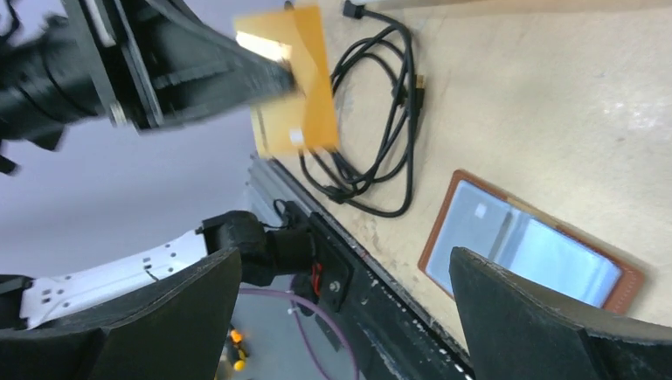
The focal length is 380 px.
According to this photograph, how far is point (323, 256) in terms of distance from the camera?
0.509 metres

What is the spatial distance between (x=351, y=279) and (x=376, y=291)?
47 millimetres

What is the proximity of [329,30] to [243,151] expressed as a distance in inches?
12.44

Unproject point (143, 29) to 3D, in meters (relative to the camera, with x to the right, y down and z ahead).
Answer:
(-0.112, -0.094, 0.223)

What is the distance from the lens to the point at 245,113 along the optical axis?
71.5cm

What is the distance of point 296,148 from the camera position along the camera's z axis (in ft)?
0.784

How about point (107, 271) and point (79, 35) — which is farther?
point (107, 271)

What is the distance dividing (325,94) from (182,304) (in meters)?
0.164

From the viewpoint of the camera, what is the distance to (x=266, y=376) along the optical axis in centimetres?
68.7

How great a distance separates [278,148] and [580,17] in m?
0.219

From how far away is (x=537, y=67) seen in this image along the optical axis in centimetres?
27.2

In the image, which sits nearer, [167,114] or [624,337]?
[624,337]

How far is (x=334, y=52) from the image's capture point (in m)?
0.517

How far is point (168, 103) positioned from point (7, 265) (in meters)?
0.621

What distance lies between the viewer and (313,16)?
0.728 ft

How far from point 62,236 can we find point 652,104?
0.796 meters

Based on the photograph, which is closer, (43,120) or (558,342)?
(558,342)

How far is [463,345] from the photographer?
325 millimetres

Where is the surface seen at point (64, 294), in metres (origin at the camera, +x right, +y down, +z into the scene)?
(-0.296, 0.114, 0.417)

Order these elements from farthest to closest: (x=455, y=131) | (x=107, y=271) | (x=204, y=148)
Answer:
(x=204, y=148)
(x=107, y=271)
(x=455, y=131)

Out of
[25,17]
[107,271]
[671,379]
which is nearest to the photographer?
[671,379]

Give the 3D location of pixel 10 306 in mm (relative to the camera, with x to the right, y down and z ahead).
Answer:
(-344, 123, 408)

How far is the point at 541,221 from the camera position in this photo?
0.866 ft
